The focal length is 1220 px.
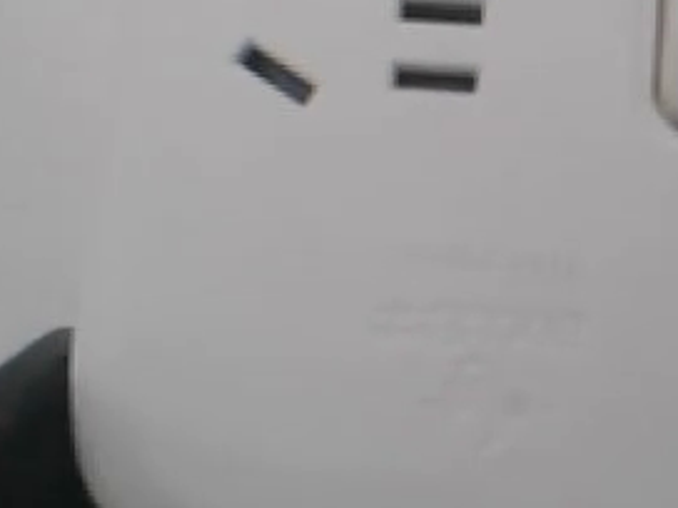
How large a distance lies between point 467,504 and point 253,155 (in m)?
0.033

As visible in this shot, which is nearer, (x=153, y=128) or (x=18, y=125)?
(x=153, y=128)

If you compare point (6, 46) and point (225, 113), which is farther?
point (6, 46)

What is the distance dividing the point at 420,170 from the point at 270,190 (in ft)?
0.041

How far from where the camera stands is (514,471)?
0.099 m

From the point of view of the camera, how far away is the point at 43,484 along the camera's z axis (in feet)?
0.351

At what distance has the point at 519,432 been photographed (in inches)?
3.90

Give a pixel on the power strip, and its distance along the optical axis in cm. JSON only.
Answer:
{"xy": [482, 349], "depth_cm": 10.0}

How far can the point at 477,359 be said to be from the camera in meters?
0.100

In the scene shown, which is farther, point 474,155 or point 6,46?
point 6,46

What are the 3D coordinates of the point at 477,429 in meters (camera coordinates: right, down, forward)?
(0.011, 0.014, 0.100)

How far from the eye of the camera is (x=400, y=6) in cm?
10.6

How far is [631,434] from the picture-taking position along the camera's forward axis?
0.098 m

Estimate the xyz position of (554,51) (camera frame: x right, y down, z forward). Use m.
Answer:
(0.018, -0.017, 0.103)

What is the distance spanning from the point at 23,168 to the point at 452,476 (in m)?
0.070

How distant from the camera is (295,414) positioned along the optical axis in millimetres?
102

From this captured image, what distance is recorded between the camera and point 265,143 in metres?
0.103

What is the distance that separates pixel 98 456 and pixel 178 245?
18 millimetres
